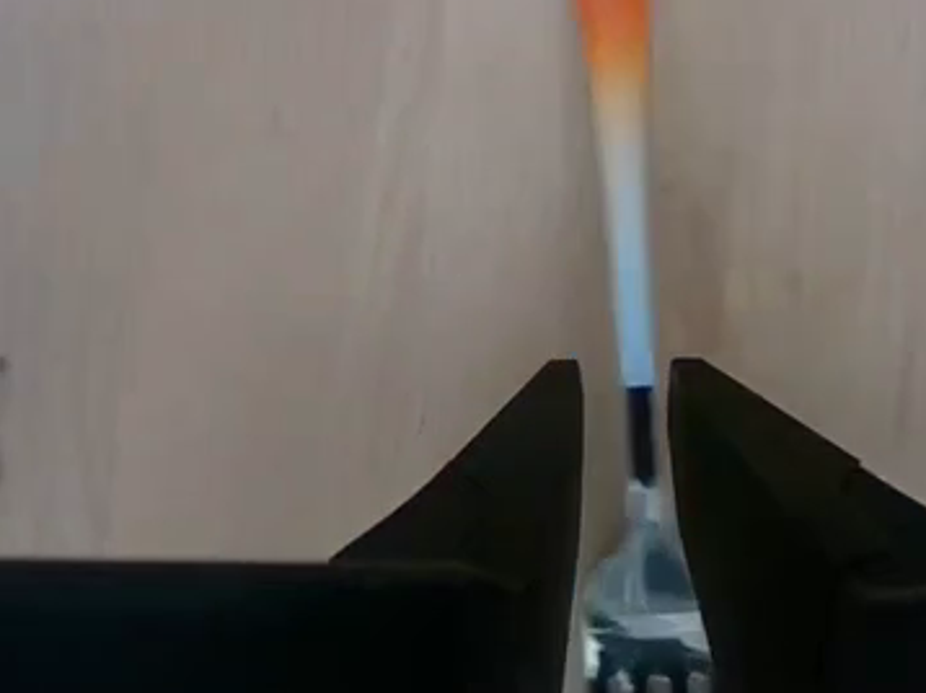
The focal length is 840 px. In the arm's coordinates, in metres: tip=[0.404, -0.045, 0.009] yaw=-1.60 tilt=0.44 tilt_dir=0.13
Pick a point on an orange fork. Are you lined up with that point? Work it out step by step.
Orange fork: at (616, 161)
Going straight down, the gripper lands at: (619, 383)
Gap right in the image ≈ 0.000 m
Gap up in the image ≈ 0.032 m
Image right, in the arm's axes = (cos(yaw), sin(yaw)) = (cos(-1.60), sin(-1.60)) = (-0.029, -1.000)
Image up, in the arm's axes = (-sin(yaw), cos(yaw)) = (1.000, -0.029)
Move = gap right * image right + gap up * image up = 0.000 * (-0.029, -1.000) + 0.032 * (1.000, -0.029) = (0.032, -0.001) m
Goal = tip + move = (0.404, -0.045) + (0.032, -0.001) = (0.436, -0.046) m
Length of the move = sqrt(0.032^2 + (-0.001)^2) = 0.032 m
Lined up (within 0.02 m)? 0.032 >= 0.02, so no
